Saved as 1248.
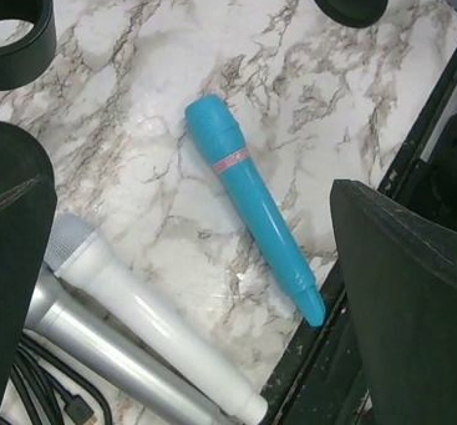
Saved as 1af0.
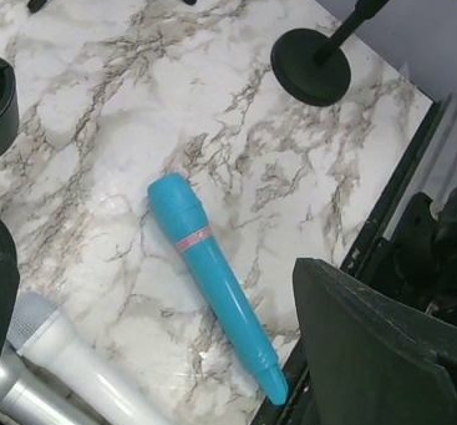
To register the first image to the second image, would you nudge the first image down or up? down
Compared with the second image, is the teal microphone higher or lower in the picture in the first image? higher
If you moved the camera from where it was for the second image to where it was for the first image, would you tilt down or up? down
